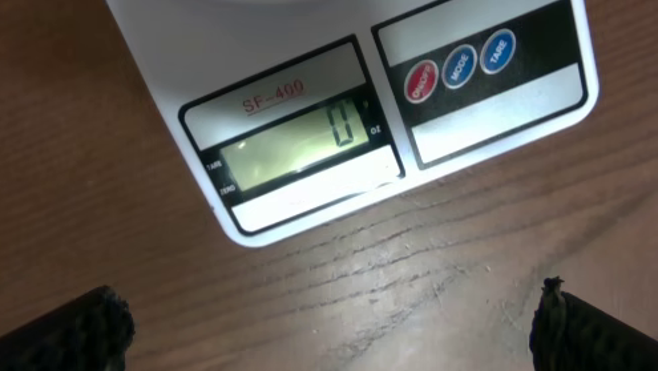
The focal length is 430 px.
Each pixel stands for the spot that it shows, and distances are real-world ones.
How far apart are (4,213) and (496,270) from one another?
0.698 feet

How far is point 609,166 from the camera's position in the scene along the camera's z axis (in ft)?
0.59

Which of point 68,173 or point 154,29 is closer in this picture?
point 154,29

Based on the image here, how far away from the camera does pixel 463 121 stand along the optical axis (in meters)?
0.16

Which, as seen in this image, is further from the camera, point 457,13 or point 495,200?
point 495,200

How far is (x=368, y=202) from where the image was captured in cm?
16.8

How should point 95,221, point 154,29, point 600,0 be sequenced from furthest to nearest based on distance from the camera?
1. point 95,221
2. point 600,0
3. point 154,29

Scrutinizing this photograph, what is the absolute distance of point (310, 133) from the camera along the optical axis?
0.513ft

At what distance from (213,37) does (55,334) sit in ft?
0.33

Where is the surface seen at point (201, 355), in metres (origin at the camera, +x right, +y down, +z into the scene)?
(-0.058, 0.078, 0.201)

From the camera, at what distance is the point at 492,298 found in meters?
0.20

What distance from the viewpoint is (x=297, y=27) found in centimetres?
14.3

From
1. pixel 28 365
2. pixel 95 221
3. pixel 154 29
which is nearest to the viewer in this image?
pixel 28 365

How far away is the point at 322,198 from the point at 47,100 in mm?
117

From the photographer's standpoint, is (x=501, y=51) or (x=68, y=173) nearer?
(x=501, y=51)

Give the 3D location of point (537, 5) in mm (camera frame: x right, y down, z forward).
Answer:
(72, -62, 144)

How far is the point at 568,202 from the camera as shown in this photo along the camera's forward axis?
0.18 metres

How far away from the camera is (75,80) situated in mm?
169

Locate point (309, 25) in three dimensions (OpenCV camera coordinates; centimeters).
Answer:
(-0.7, -5.4, 14.3)

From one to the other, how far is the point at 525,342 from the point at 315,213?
0.390 feet

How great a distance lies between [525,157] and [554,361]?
10.4 centimetres

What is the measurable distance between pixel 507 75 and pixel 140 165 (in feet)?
0.48

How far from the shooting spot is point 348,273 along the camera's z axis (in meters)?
0.19
